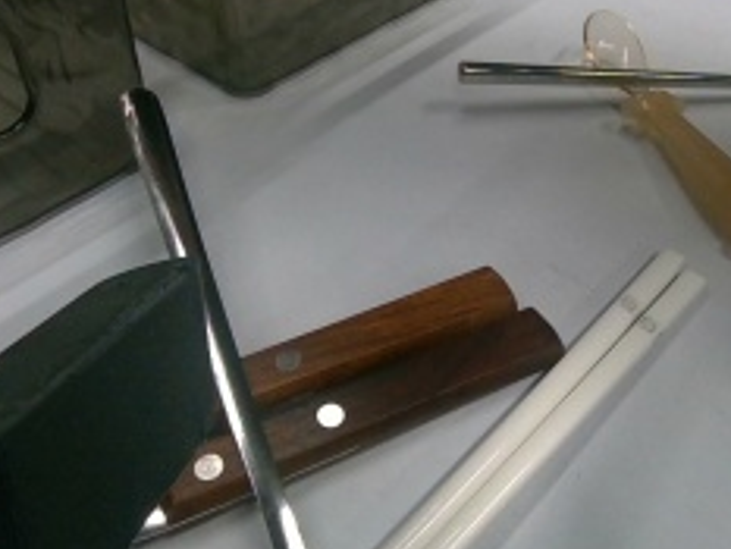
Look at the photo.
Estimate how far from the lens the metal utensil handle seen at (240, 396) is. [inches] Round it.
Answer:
6
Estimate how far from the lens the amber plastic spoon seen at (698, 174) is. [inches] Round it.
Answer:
8
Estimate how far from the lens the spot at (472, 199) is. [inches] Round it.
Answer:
8
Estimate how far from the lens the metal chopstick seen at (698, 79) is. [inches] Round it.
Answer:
10
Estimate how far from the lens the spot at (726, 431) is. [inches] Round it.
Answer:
6
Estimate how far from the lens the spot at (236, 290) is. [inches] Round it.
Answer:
7
